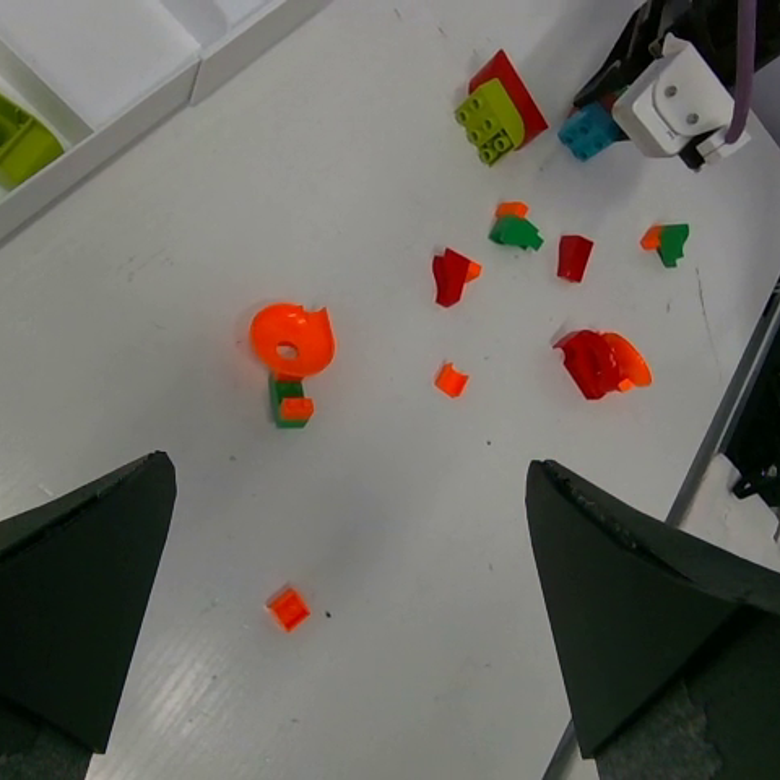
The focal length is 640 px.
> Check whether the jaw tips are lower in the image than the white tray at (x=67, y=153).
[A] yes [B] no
A
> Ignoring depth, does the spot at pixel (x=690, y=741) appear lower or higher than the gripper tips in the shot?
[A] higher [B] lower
B
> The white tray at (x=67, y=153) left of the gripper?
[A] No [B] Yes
B
